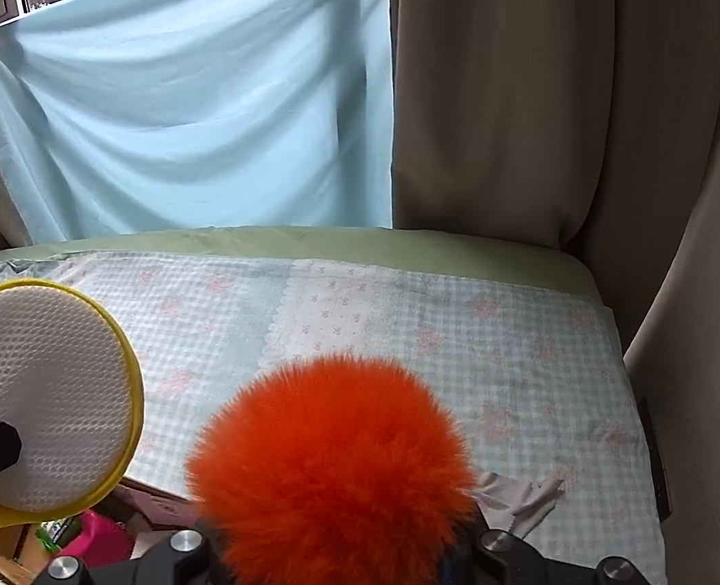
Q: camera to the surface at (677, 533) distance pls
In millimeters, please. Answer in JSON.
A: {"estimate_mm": 464}
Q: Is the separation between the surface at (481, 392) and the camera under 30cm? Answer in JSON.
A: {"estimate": false}
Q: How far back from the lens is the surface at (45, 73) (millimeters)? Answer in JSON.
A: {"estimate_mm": 805}
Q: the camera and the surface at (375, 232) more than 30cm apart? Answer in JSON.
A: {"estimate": true}
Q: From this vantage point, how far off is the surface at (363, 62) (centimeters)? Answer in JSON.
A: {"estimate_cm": 80.6}
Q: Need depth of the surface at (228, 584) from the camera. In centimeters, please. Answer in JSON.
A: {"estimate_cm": 6.2}
